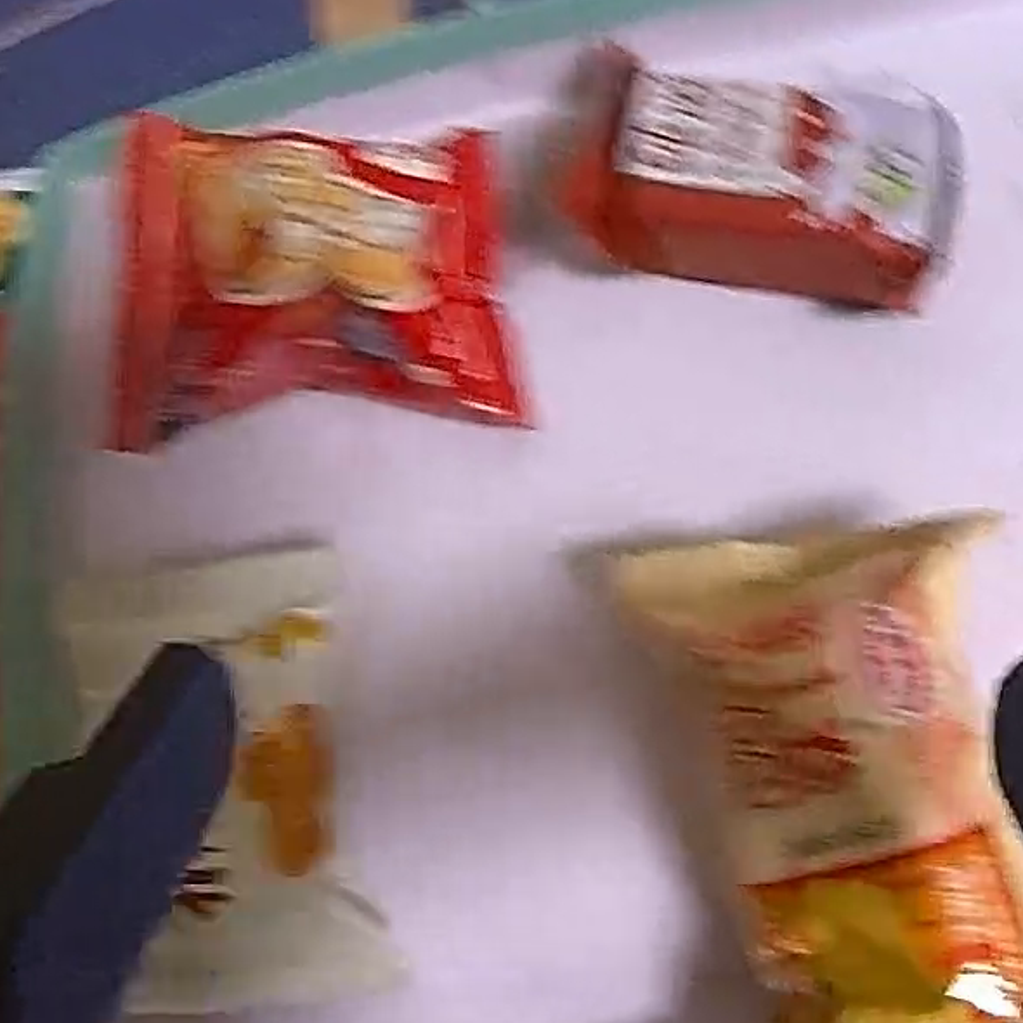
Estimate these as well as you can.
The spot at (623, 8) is 23 millimeters above the tabletop.
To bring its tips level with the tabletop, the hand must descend 69 millimeters.
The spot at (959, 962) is 43 millimeters above the tabletop.
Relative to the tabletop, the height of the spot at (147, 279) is 48 millimeters.
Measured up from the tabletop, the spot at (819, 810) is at 36 millimeters.
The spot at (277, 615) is 15 millimeters above the tabletop.
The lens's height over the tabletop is 200 millimeters.
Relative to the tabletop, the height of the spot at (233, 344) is 45 millimeters.
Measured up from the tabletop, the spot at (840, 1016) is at 33 millimeters.
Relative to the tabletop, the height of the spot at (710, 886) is 0 millimeters.
